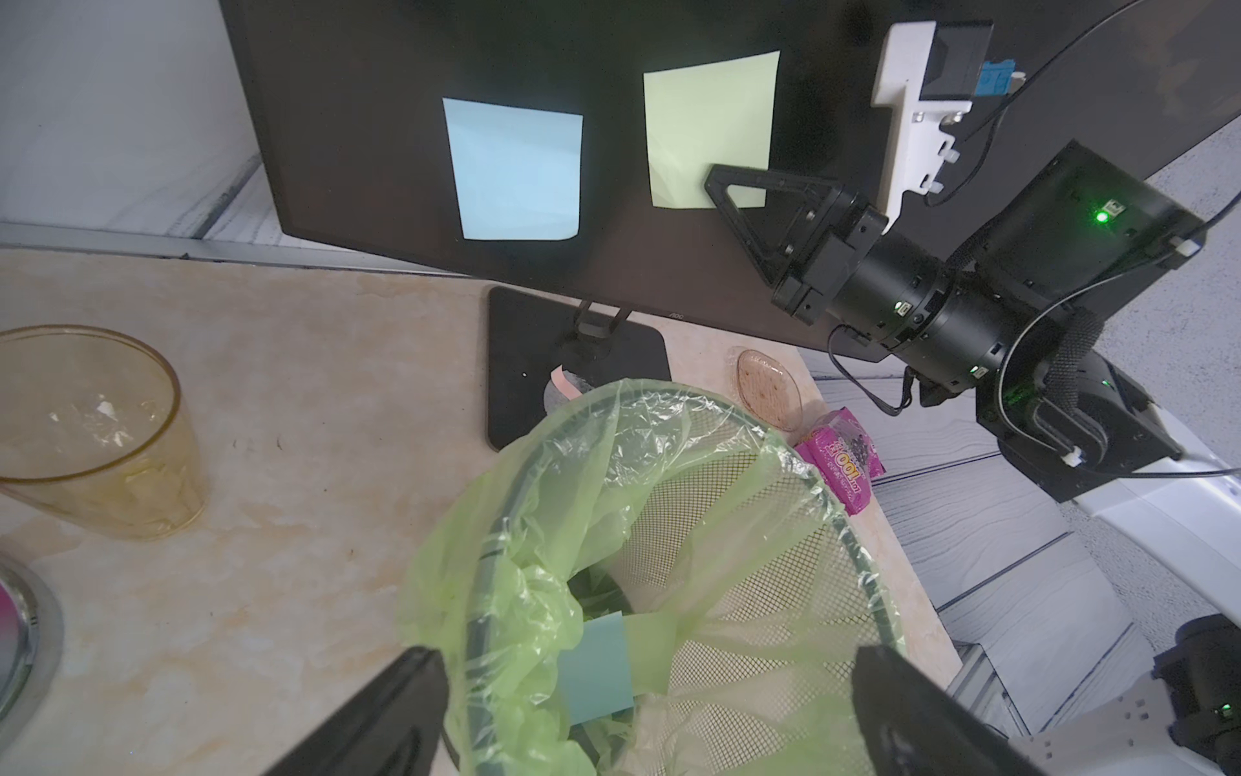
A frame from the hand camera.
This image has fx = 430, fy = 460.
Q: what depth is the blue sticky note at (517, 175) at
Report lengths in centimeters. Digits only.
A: 27.0
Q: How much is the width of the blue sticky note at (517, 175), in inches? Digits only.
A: 3.0
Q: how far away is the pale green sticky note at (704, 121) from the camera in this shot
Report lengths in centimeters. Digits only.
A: 25.0
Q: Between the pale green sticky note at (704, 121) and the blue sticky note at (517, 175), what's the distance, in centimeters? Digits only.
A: 11.7
